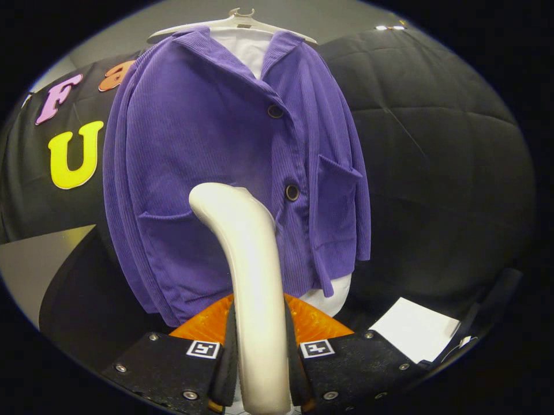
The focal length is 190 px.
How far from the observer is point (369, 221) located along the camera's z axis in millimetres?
344

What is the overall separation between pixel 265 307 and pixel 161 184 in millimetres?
185

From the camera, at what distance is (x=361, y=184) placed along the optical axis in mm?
322

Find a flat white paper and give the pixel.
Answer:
(416, 328)

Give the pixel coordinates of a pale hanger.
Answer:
[237, 22]

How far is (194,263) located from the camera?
0.717ft

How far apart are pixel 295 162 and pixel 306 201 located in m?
0.062

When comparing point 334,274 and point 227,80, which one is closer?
point 227,80

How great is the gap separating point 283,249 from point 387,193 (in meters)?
0.567

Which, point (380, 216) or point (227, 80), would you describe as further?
point (380, 216)

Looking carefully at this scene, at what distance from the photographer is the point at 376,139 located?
0.613 metres

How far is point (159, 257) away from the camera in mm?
197

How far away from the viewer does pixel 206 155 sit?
0.685 feet

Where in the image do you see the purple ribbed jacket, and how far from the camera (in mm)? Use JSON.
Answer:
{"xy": [208, 150], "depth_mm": 209}

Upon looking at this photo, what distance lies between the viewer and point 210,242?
22.0 cm

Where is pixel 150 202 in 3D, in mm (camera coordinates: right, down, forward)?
(-145, -9, 184)

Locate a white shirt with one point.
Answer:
[247, 49]

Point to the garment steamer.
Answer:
(246, 259)

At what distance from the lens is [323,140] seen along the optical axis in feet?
0.850

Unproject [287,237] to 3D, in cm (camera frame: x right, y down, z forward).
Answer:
(1.5, 4.6, 25.4)

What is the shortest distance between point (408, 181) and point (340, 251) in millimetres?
460

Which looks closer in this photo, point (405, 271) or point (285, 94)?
point (285, 94)
